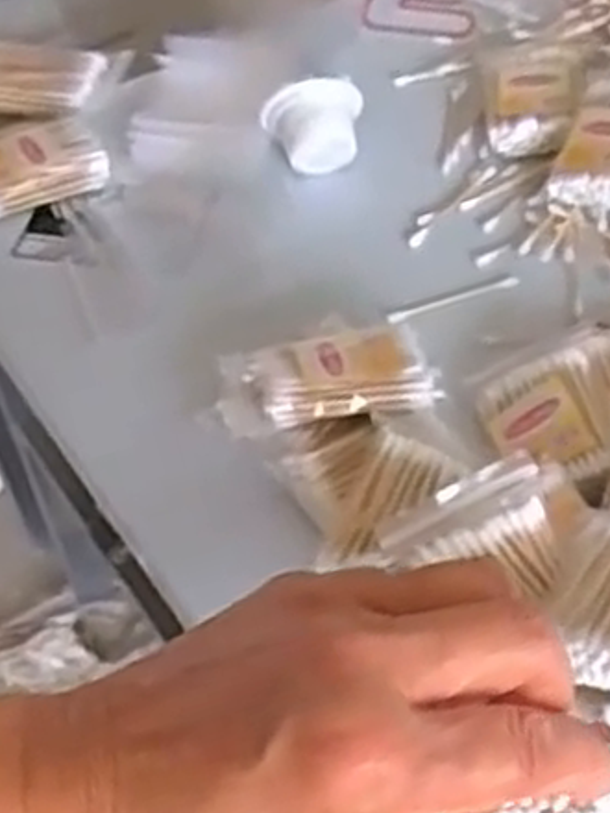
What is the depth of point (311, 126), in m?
0.70
